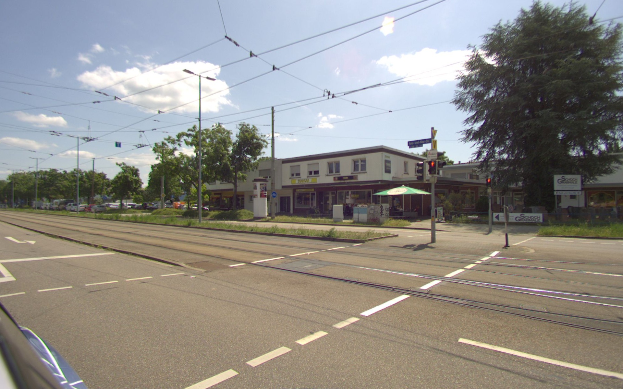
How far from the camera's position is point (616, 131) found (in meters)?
23.8

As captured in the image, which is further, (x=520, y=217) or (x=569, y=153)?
(x=569, y=153)

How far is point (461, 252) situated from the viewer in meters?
10.3

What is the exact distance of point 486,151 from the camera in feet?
103

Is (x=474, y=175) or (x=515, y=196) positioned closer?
(x=474, y=175)

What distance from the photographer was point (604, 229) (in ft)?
55.9

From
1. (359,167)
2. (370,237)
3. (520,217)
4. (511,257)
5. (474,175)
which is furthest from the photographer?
(359,167)

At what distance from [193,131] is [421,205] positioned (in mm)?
29120

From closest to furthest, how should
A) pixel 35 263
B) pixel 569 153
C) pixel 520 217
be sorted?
pixel 35 263, pixel 520 217, pixel 569 153

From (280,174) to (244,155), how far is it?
5.59 meters

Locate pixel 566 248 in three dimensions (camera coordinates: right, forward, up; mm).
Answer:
(8922, 11137, -1848)

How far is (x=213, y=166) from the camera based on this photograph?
35.6m

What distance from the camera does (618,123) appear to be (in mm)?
25760

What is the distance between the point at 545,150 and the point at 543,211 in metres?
5.35

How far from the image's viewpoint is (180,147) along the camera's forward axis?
41.2 meters

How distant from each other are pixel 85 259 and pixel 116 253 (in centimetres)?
127

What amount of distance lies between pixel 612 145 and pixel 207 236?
108 ft

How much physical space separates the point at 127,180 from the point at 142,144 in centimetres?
3982

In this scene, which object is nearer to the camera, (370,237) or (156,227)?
(370,237)

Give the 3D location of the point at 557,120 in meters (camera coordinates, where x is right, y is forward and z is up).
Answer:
(18.24, 23.55, 5.18)

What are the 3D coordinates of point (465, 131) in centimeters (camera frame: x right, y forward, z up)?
(1506, 3064, 569)

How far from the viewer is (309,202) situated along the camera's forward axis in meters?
39.9

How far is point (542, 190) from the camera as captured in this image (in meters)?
28.1
